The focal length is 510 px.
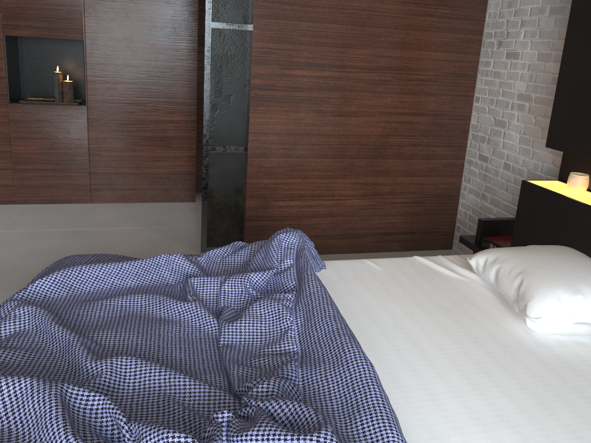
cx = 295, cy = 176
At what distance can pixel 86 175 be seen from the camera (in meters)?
4.12

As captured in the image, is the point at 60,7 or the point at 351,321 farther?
the point at 60,7

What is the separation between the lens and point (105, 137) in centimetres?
408

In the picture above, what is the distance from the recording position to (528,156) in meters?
2.91

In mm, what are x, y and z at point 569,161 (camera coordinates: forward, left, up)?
(2525, -1356, 71)

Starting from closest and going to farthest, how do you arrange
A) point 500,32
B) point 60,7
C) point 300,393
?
point 300,393 < point 500,32 < point 60,7

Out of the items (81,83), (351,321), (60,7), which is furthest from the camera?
(81,83)

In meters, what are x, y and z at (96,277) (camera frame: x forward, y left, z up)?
(1.69, 0.66, -0.33)

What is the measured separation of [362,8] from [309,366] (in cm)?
237

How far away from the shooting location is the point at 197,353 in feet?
4.55

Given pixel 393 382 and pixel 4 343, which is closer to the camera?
pixel 4 343

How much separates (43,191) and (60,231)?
0.68 metres

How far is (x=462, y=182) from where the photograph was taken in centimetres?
356

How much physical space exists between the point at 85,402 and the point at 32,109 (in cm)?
341

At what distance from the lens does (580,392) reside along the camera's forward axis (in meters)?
1.44

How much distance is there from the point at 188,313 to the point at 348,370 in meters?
0.56

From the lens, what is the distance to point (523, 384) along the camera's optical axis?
146cm

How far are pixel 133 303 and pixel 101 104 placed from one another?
2.79 m

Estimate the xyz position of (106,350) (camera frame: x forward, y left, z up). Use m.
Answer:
(1.33, 0.49, -0.46)

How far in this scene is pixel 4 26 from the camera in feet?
12.2

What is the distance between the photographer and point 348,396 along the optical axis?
46.0 inches

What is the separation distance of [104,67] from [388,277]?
9.54ft

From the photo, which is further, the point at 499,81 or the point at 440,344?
the point at 499,81
